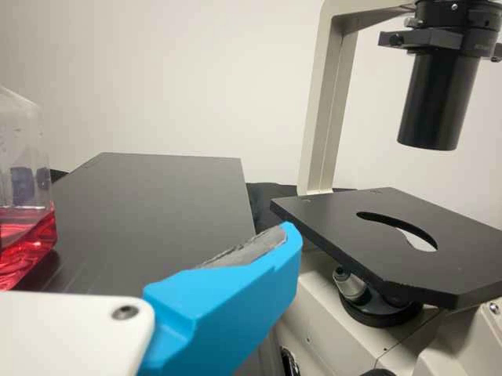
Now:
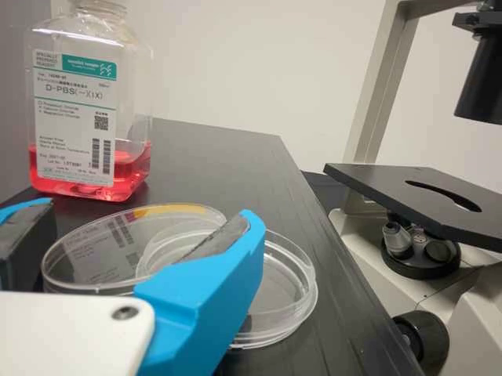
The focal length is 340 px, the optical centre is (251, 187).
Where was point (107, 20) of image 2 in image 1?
out of view
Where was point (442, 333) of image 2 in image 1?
out of view
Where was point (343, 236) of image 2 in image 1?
[300, 275]
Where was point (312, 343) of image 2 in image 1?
out of view
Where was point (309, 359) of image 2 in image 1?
out of view
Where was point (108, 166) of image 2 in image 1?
out of view
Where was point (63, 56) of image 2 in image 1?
out of view
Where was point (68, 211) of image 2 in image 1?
out of view
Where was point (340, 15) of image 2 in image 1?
[299, 27]
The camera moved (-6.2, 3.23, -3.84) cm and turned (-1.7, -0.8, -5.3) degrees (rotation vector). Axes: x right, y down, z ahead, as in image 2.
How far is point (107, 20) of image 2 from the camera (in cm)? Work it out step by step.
Match in image 1: out of view, so can't triangulate
Depth ≈ 22.7 cm
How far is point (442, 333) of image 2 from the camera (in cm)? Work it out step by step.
Match in image 1: out of view, so can't triangulate
Depth ≈ 29.3 cm
